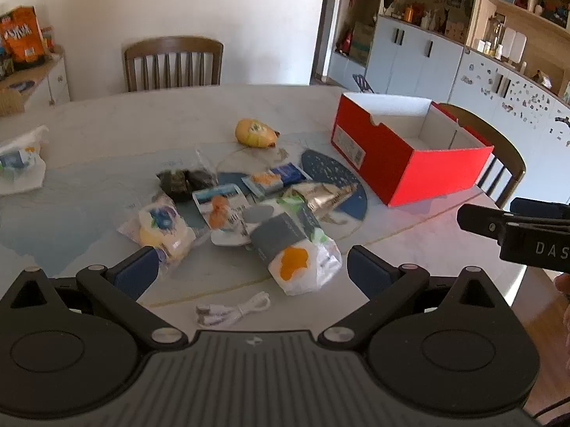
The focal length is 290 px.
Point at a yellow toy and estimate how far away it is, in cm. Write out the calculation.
Location: (256, 133)
Edge pixels: (235, 128), (277, 139)
Span in the image = sqrt((277 - 235)^2 + (139 - 128)^2) = 43 px
Real span ≈ 7.7 cm
Depth = focal length * real span / span in the image = 290 * 7.7 / 43 = 51.9 cm
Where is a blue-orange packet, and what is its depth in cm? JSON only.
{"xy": [276, 180], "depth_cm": 44.0}
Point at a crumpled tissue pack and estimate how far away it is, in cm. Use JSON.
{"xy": [17, 157], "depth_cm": 37.8}
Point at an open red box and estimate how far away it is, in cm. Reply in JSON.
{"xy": [405, 160], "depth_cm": 38.8}
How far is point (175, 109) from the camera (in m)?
0.640
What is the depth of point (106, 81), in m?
1.213
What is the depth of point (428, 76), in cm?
201.1
